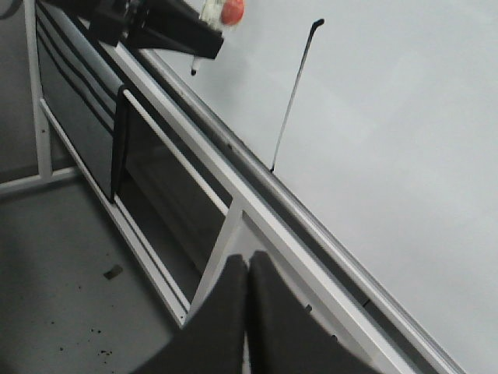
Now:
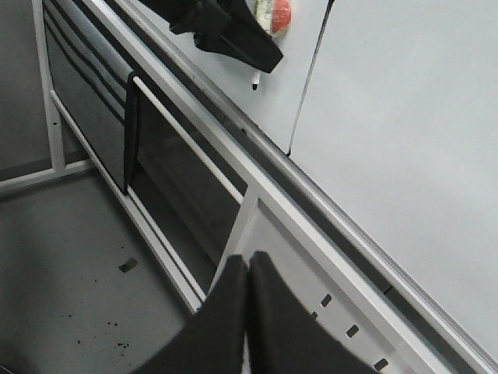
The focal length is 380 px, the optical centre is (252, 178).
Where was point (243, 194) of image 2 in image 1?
[229, 206]
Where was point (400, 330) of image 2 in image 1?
[375, 341]
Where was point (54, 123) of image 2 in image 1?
[43, 131]
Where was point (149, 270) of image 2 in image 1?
[134, 278]
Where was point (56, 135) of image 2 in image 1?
[44, 143]
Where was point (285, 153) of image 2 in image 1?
[269, 169]
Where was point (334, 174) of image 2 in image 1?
[315, 191]
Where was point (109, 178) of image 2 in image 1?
[96, 186]
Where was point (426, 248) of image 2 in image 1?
[399, 263]
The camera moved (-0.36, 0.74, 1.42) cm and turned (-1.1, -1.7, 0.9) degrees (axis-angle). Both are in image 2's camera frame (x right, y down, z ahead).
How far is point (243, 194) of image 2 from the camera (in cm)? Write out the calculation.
Same point in image 1: (229, 206)
Lens distortion: small
With the camera's turn undone = (229, 206) rotated by (1.1, 1.7, -0.9) degrees = (241, 199)
Shift in y = 199 - 194 = 5 px, too small to triangulate
Estimated depth ~ 47.4 cm
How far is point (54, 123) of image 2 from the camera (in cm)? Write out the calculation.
Same point in image 1: (43, 131)
Lens distortion: small
With the camera's turn undone = (43, 131) rotated by (1.1, 1.7, -0.9) degrees = (56, 128)
Shift in y = 128 - 123 = 5 px, too small to triangulate
Estimated depth ~ 112.3 cm
